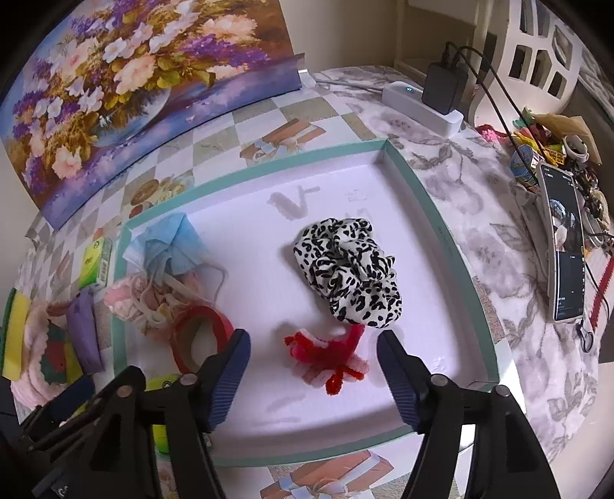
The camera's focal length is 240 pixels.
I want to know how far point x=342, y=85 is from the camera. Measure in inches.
11.8 in, roughly.

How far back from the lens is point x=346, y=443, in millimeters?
Around 122 mm.

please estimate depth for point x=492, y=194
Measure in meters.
Close to 0.198 m.

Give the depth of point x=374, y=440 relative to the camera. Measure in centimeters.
11.5 cm from the camera.

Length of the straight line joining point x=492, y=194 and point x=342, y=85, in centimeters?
Close to 28.6 cm.

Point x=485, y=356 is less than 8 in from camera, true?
yes

